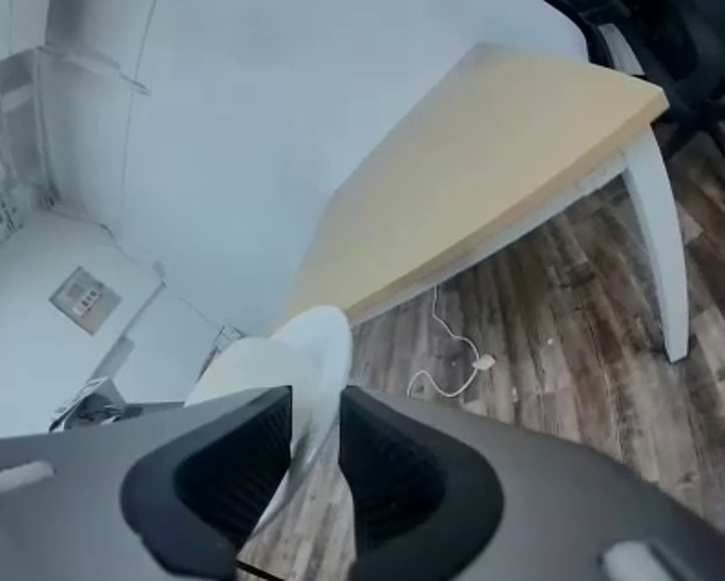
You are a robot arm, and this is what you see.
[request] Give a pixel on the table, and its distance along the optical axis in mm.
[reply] (x=504, y=158), 365 mm
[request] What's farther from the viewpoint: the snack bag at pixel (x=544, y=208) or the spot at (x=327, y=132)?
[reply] not visible
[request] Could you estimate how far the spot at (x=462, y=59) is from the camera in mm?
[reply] 828
